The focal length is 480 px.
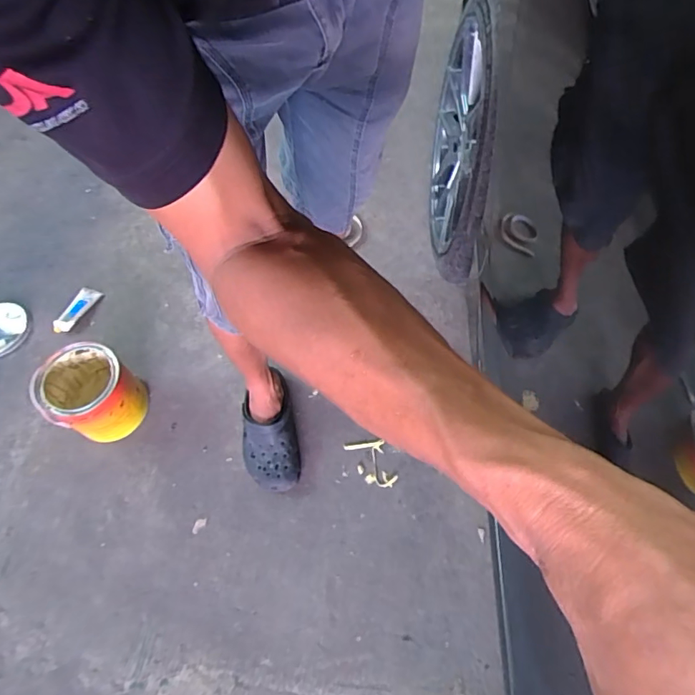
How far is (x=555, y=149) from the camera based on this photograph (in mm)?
802

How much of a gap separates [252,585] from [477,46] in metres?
1.087

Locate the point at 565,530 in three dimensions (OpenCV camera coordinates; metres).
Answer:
(0.076, 0.064, 0.170)

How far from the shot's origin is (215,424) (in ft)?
3.459

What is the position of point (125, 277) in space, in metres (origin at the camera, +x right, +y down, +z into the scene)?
(-0.584, -0.185, 1.276)

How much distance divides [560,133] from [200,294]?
0.620 metres

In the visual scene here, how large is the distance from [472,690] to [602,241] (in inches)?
30.18

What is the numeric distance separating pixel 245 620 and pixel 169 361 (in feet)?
1.890

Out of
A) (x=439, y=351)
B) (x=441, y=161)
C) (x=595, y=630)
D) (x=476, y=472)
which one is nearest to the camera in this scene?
(x=595, y=630)

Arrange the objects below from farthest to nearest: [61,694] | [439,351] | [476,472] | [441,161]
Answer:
1. [441,161]
2. [61,694]
3. [439,351]
4. [476,472]

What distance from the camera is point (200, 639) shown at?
0.875m

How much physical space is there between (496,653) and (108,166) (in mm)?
968

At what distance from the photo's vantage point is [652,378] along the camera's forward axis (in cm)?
54.1

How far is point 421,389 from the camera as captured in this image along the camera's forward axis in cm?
21.6

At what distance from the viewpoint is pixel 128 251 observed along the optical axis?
4.330 ft

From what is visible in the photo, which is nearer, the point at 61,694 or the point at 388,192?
the point at 61,694

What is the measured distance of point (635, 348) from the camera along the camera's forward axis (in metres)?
0.585

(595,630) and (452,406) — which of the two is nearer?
(595,630)

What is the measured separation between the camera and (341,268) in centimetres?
26.6

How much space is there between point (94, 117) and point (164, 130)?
0.029m

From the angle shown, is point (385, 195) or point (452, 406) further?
point (385, 195)

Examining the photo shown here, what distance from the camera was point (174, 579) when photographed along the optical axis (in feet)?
3.019

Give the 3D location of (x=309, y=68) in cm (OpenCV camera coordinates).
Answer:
(-4.3, -31.3, 54.0)
